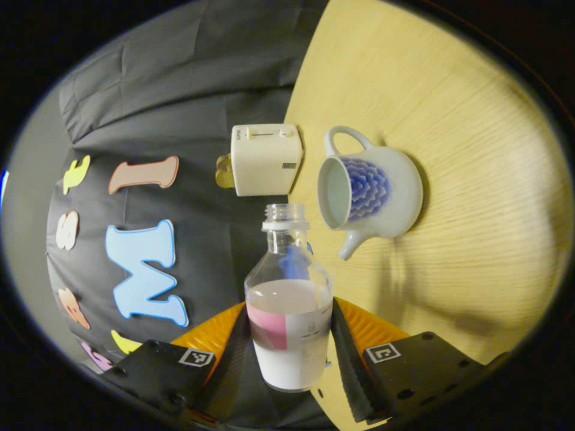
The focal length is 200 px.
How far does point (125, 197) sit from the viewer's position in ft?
1.700

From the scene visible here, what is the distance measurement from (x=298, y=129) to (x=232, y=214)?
1.146 ft

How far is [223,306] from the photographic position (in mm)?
485

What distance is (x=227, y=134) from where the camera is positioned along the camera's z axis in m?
0.672

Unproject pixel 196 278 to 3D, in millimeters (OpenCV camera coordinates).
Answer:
(-272, 213, 496)

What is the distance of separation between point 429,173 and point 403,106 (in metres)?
0.074

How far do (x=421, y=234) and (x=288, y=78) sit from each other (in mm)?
664

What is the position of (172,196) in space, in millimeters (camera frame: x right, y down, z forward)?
(-388, -74, 560)

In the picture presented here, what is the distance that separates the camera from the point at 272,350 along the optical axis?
0.329 ft

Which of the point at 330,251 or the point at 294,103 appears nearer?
the point at 330,251

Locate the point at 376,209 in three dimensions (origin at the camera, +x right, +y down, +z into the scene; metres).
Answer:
(0.057, -0.005, 0.113)

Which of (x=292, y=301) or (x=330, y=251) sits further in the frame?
(x=330, y=251)

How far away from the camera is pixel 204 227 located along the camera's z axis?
1.809 ft

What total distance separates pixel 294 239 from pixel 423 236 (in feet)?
0.341

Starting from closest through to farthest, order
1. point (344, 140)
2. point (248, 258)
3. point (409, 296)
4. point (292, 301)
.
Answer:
point (292, 301) < point (409, 296) < point (344, 140) < point (248, 258)

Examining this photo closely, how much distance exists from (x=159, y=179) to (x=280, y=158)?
47.3 centimetres

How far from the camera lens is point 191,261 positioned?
50.9 centimetres

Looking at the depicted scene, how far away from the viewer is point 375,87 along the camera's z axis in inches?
5.70

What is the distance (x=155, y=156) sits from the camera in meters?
0.593

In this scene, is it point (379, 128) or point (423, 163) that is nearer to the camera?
point (423, 163)

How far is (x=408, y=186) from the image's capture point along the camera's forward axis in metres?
0.110

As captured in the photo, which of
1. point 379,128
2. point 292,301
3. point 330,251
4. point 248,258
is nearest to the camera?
point 292,301
